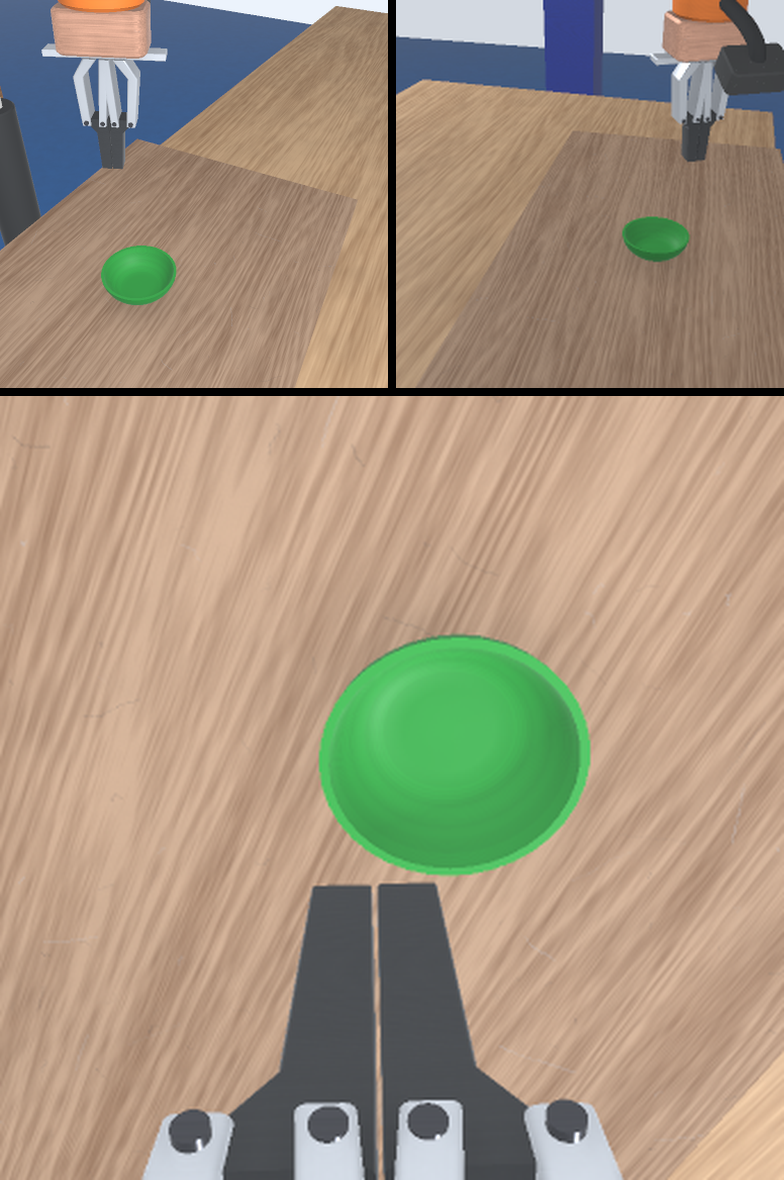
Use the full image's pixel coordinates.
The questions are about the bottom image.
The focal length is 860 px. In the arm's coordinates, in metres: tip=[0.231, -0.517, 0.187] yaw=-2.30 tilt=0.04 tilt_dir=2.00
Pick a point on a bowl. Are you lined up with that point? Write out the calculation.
Bowl: pixel (454, 755)
Spot straight below the gripper: (376, 663)
Error right in the picture ≈ 0.025 m
Error up in the picture ≈ -0.042 m
Picture right, in the arm's axes = (cos(yaw), sin(yaw)) = (cos(-2.30), sin(-2.30)) = (-0.666, -0.746)
Picture up, in the arm's axes = (-sin(yaw), cos(yaw)) = (0.746, -0.666)
Move = error right × picture right + error up × picture up = 0.025 × (-0.666, -0.746) + (-0.042) × (0.746, -0.666) = (-0.048, 0.009) m
Goal = tip + move = (0.231, -0.517) + (-0.048, 0.009) = (0.183, -0.508) m
Distance to move = √((-0.048)² + 0.009²) = 0.049 m
Lined up (within 0.02 m)? 0.049 ≥ 0.02, so no
